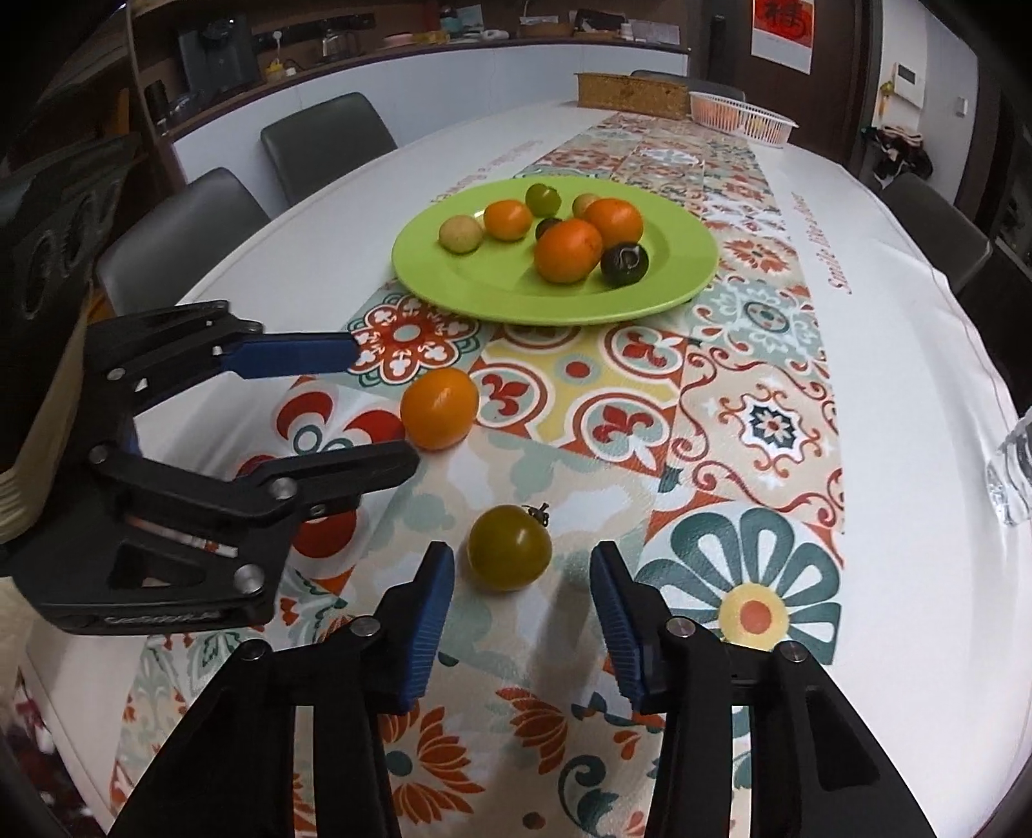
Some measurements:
1. Estimate the width of the orange fruit @ x=438, y=403: is it above 70 mm? True or false?
false
2. Which way, closer to the camera or farther from it, must the tan round fruit @ x=460, y=234 be carried to arrive at the orange fruit @ x=438, y=403?
closer
3. The orange fruit @ x=438, y=403 stays where it is. Does the green tomato @ x=510, y=542 need to move up or down in the image to get there?
up
4. To get the green plate @ x=489, y=283 over to the green tomato @ x=510, y=542, would it have to move closer to the camera or farther from the camera?
closer
5. Does the width of the green tomato @ x=510, y=542 fall short of 12 mm? True or false?
false
6. Moving the tan round fruit @ x=460, y=234 toward the orange fruit @ x=438, y=403: up or down, as seen in the picture?
down
7. In the wrist camera image, which vertical direction is the green tomato @ x=510, y=542 from the green plate @ x=489, y=283? Reply with down or up.
down
